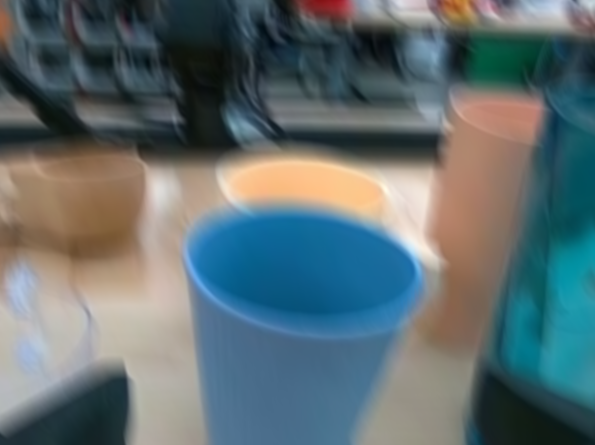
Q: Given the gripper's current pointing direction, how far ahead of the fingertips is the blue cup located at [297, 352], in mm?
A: 65 millimeters.
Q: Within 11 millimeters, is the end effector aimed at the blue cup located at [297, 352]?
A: No.
